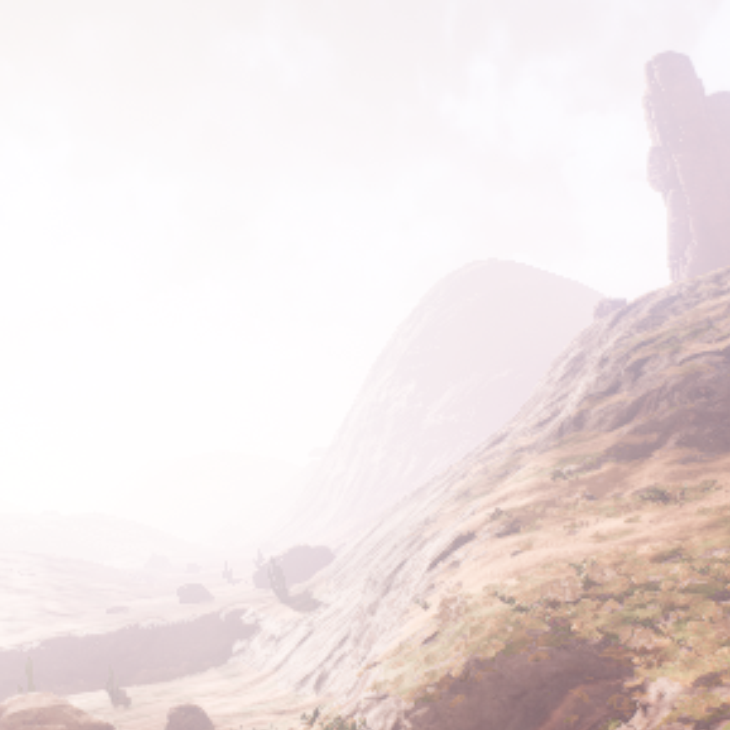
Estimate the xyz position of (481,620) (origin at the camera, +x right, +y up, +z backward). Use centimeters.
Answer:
(395, -928, -2969)

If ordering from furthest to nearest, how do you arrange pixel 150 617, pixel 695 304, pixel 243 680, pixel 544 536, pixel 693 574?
1. pixel 150 617
2. pixel 695 304
3. pixel 243 680
4. pixel 544 536
5. pixel 693 574

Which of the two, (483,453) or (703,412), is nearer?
(703,412)

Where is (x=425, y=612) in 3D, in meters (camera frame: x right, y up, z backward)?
(2.30, -10.46, -34.15)

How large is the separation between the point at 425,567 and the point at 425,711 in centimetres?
1607

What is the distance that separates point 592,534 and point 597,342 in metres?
38.8

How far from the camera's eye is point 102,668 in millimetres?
68912

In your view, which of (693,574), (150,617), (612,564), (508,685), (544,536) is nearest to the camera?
(508,685)

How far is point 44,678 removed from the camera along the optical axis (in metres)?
68.1

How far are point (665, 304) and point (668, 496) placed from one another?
34147 millimetres

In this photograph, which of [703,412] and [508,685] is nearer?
[508,685]

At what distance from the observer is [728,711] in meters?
23.2

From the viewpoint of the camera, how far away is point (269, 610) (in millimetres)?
68576

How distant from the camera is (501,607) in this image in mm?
30394

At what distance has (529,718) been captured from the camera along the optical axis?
24.8 metres

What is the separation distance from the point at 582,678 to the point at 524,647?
7.30ft

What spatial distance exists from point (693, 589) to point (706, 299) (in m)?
44.2

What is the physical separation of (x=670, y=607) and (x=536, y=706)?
675 centimetres

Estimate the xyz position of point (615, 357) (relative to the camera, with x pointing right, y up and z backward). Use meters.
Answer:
(18.07, 0.29, -64.05)

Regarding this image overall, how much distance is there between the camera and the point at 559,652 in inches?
1063

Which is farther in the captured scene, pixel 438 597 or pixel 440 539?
pixel 440 539

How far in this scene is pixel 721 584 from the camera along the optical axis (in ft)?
98.4

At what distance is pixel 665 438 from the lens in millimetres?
47868
